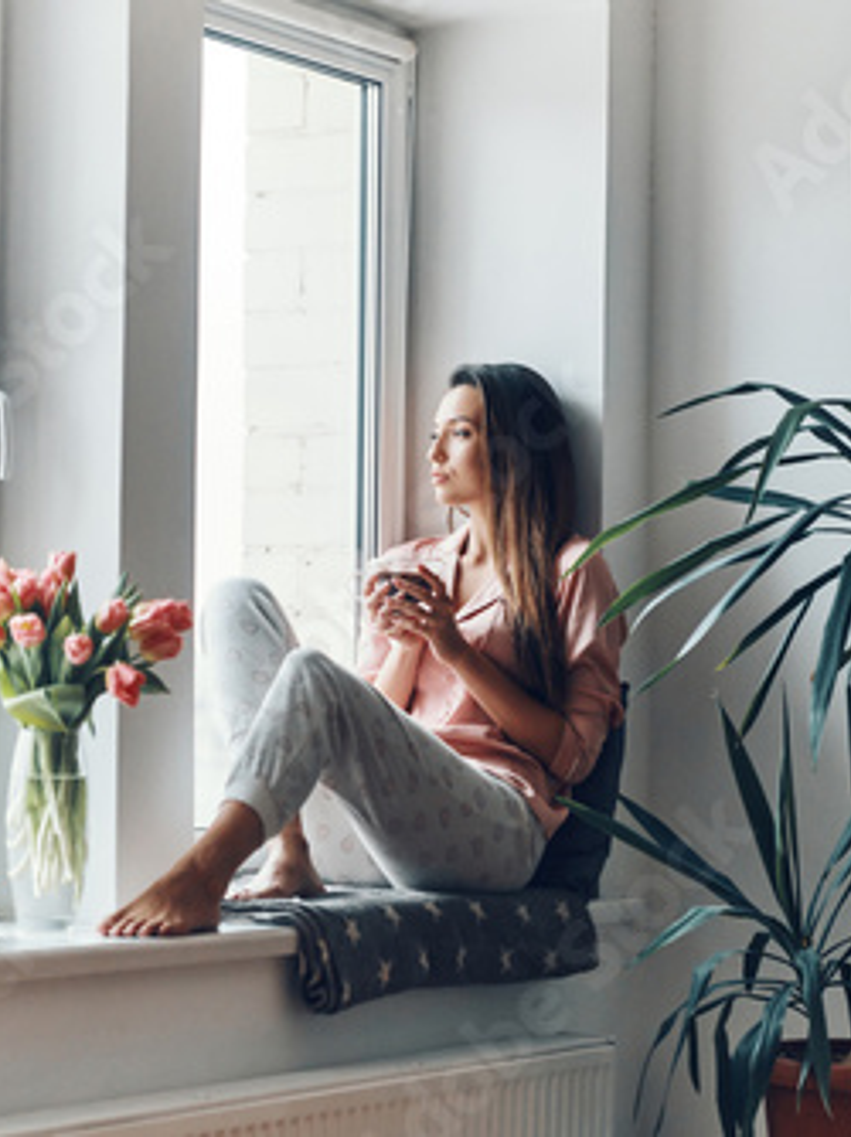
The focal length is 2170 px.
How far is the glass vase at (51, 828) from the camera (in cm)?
287.1
